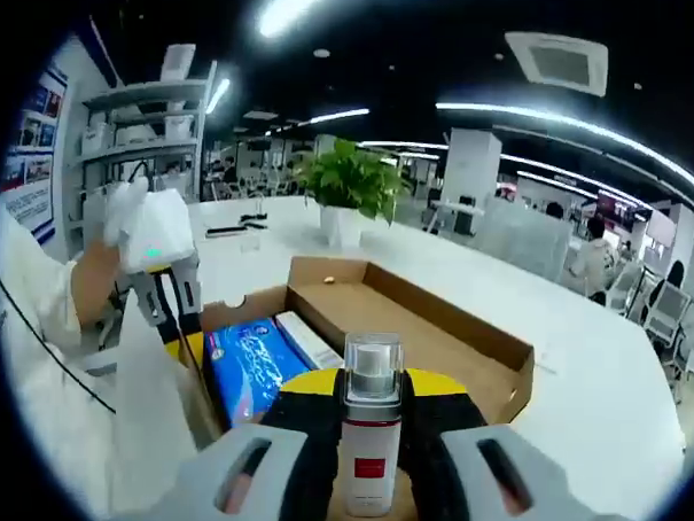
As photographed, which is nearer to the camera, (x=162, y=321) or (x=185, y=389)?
(x=162, y=321)

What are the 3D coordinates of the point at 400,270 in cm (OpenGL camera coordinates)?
(15.2, -2.7, -67.0)

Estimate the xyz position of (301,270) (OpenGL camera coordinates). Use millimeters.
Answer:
(-63, -13, -331)

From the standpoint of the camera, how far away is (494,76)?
1888 mm

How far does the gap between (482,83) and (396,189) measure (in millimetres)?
3031

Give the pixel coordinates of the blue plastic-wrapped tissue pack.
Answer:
(248, 362)

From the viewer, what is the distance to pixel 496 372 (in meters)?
0.222

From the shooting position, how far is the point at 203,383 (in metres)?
0.218

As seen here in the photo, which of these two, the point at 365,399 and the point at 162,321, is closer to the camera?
the point at 365,399

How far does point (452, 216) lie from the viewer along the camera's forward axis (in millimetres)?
4152

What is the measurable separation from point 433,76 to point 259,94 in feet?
10.769

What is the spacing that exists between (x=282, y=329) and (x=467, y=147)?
17.577 feet

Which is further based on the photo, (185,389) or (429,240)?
(429,240)

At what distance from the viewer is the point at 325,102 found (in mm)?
4044

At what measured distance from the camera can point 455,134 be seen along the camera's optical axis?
170.81 inches

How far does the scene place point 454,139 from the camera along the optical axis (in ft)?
14.364

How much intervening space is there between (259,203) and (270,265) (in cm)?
98.6

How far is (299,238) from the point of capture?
0.854 metres
